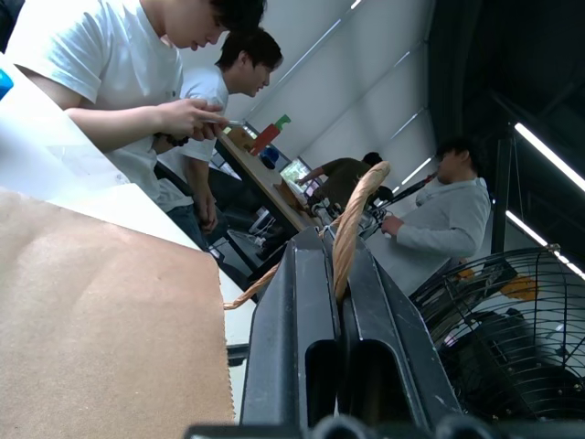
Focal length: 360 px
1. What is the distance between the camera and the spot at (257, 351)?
6 cm.
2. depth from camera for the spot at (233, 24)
84 cm.
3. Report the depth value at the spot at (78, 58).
68 cm.
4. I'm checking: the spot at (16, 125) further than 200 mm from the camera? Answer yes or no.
Yes.
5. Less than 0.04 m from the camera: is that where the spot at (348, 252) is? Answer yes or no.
No.
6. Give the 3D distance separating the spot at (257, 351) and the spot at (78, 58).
81 cm.
